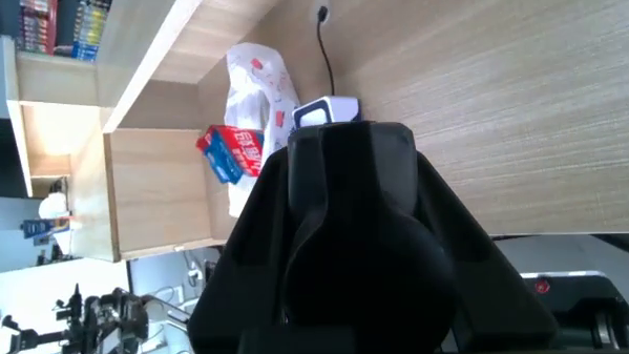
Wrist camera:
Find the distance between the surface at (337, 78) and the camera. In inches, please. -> Measured from the camera, the surface at (337, 78) is 21.8 in away.
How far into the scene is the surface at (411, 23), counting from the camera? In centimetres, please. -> The surface at (411, 23) is at a depth of 44.4 cm.
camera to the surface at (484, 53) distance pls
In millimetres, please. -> The surface at (484, 53) sits 375 mm from the camera.
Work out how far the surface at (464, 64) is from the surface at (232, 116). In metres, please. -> The distance of the surface at (464, 64) from the surface at (232, 116) is about 0.496 m.
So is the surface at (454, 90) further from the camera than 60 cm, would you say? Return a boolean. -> false
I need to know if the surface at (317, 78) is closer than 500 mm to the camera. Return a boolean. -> false
